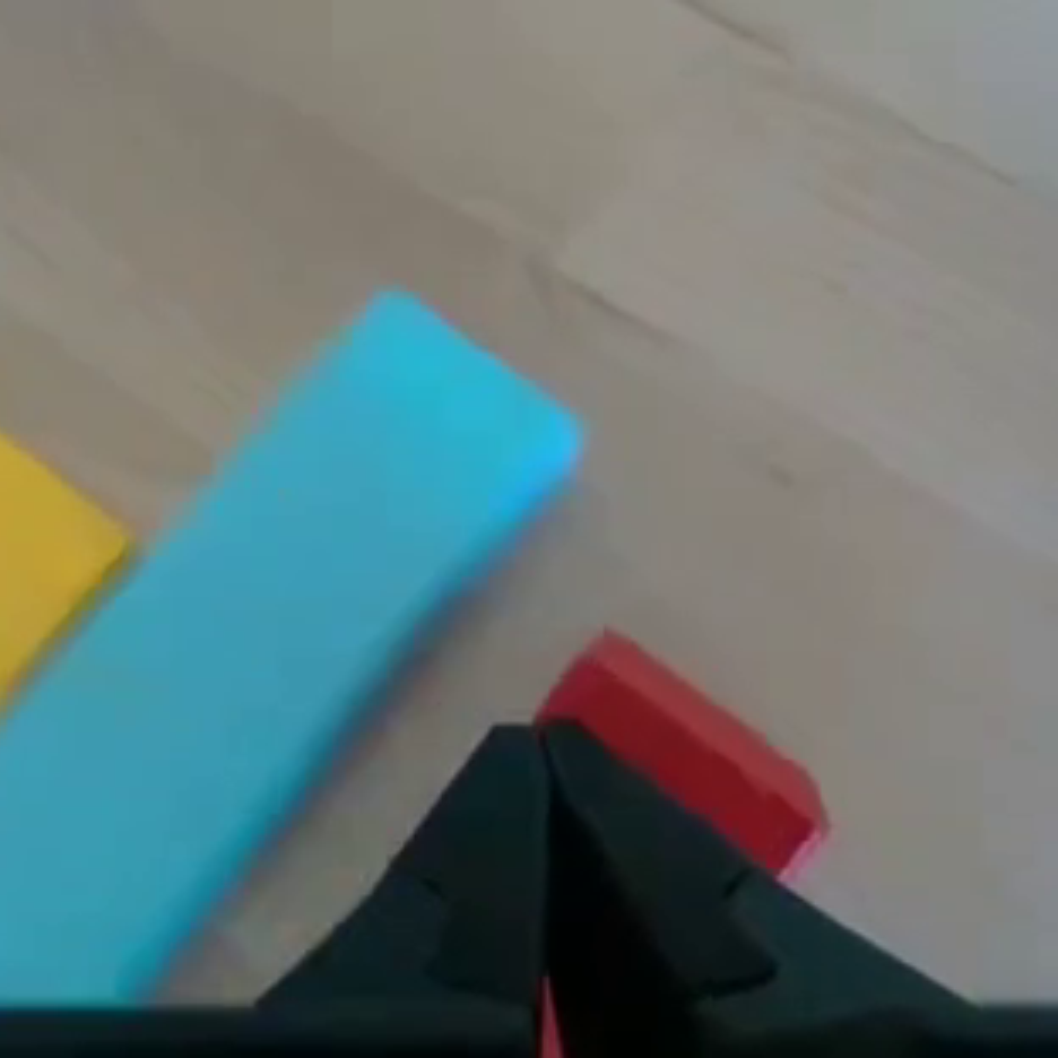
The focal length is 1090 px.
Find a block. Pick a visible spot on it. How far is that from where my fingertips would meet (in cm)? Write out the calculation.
Where the fingertips would meet: pixel (542, 785), depth ≈ 10.9 cm
Block: pixel (96, 818), depth ≈ 10.9 cm
Forward = object depth − fingertip depth = 10.9 − 10.9 = 0.0 cm
Right of the fingertips ≈ -4.5 cm
Down from the fingertips ≈ 0.3 cm
Straight-line distance = √(forward² + right² + down²) = √(0.0² + (-4.5)² + 0.3²) = 4.5 cm
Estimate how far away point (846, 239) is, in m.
0.140
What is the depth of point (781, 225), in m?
0.141
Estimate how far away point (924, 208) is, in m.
0.141
